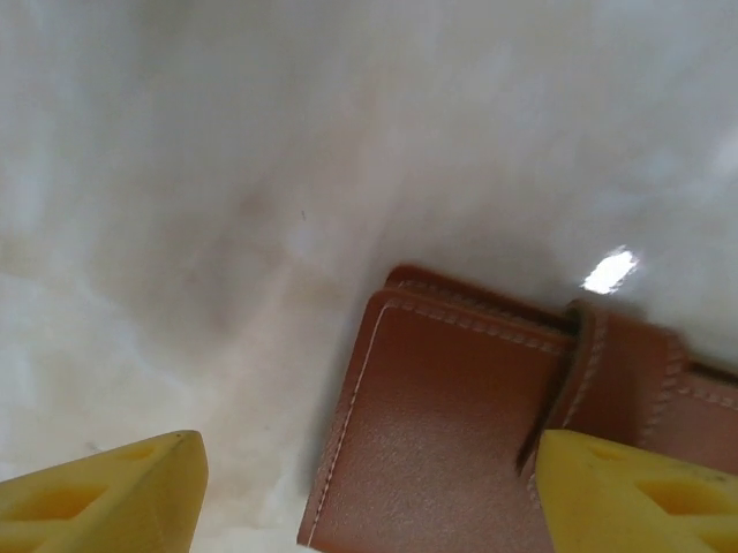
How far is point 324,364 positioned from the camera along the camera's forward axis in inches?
4.51

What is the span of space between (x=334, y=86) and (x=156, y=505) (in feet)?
0.284

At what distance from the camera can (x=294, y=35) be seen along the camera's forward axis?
0.095m

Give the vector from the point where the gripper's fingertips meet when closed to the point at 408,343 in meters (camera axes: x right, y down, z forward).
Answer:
(0.008, -0.022, 0.005)

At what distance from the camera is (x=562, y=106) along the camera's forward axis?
9.3 centimetres

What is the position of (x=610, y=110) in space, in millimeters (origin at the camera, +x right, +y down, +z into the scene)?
(50, -35, 93)

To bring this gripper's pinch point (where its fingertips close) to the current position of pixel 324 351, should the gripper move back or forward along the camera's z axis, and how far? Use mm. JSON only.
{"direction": "forward", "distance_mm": 20}

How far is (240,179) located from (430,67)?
0.049 m

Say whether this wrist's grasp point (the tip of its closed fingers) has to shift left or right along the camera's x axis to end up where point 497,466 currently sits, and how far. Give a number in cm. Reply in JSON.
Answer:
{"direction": "right", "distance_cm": 2.9}

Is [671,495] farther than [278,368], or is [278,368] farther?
[278,368]

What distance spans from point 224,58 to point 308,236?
0.140 ft

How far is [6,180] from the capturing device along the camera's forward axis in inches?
4.35

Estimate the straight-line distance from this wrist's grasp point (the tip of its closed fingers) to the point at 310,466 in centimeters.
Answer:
3.7

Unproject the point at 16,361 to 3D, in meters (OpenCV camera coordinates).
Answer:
(-0.098, 0.022, 0.124)

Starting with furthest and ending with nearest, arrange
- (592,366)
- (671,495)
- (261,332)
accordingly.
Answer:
(261,332) → (592,366) → (671,495)

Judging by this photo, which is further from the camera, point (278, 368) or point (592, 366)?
point (278, 368)

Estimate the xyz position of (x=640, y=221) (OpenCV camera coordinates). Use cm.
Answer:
(5.9, -1.3, 9.8)

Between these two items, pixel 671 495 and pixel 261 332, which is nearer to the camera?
pixel 671 495

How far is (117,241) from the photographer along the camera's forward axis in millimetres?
112

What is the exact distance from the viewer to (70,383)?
0.124 metres

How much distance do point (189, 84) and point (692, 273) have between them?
0.391ft

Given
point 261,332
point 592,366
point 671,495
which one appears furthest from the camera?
point 261,332

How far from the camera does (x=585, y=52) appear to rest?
0.090m

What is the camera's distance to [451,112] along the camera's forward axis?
96 mm

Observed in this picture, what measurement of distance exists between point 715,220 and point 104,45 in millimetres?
139

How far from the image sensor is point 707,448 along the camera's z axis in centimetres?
9.6

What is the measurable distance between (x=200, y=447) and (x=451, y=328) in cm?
5.7
